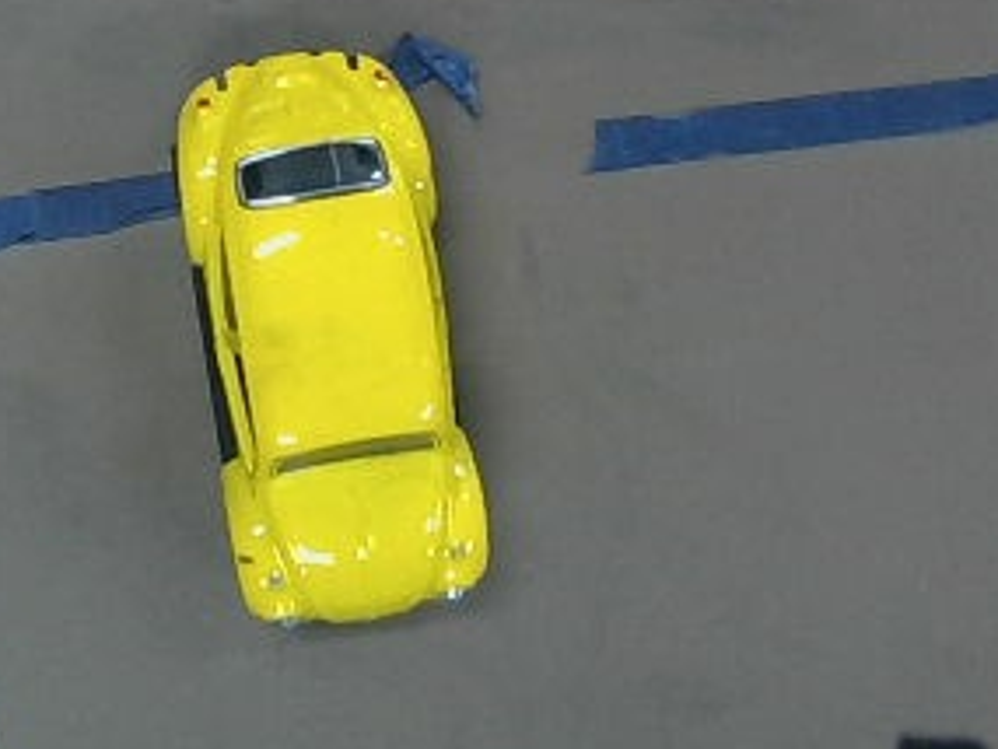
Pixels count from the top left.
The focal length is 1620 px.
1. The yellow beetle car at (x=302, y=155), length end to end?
10.5 cm
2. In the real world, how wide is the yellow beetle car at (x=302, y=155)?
4.3 cm
